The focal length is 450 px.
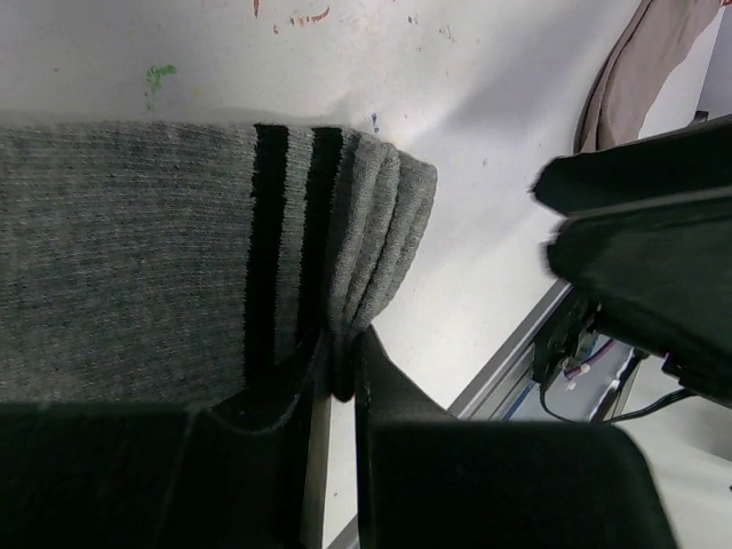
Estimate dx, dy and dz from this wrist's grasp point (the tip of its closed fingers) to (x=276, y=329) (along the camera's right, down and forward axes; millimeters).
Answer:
(-20, -2, -19)

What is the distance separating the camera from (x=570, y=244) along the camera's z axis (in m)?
0.091

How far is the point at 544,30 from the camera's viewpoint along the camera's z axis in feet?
0.651

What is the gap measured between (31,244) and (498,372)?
0.905 feet

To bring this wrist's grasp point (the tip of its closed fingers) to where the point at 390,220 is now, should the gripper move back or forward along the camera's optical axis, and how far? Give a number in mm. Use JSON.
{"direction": "back", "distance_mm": 21}

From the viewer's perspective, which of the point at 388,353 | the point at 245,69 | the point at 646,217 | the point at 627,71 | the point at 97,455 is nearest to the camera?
the point at 97,455

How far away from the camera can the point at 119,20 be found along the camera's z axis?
0.283 feet

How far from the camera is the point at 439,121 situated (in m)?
0.168

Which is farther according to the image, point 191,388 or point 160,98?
point 191,388

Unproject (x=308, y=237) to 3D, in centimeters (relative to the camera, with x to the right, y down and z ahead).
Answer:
(-1.6, -1.1, 12.7)

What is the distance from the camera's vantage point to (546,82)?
0.709 ft

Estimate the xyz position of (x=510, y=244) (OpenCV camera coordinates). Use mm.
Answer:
(82, -19, 250)

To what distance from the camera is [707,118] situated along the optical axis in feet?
1.627

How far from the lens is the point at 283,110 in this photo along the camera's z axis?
119 millimetres

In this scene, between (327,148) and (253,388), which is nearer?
(253,388)

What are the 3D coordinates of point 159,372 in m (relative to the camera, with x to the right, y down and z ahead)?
(-0.051, 0.024, 0.110)

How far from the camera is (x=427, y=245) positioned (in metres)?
0.190

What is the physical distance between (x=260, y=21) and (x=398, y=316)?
0.123 metres

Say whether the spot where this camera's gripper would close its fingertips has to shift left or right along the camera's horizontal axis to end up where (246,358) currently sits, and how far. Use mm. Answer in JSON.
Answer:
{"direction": "left", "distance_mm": 28}

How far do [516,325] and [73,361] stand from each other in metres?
0.263

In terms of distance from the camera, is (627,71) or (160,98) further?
(627,71)

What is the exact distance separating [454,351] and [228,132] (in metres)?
0.179

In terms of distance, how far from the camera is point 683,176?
0.433ft

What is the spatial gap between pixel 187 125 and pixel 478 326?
200 mm

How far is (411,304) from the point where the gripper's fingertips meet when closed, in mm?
55

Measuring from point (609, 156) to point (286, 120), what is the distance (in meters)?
0.097

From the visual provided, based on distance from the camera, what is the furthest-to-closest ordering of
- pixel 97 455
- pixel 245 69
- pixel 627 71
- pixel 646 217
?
pixel 627 71, pixel 245 69, pixel 646 217, pixel 97 455
